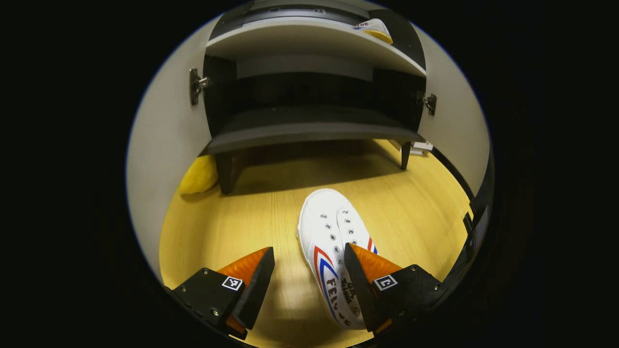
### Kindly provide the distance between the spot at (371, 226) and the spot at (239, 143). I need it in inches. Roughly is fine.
Approximately 9 in.

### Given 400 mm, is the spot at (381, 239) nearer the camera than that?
Yes.

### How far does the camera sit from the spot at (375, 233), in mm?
It's roughly 206 mm from the lens.

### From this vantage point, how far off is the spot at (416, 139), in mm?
The spot at (416, 139) sits about 248 mm away.

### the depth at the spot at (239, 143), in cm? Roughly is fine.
19 cm.

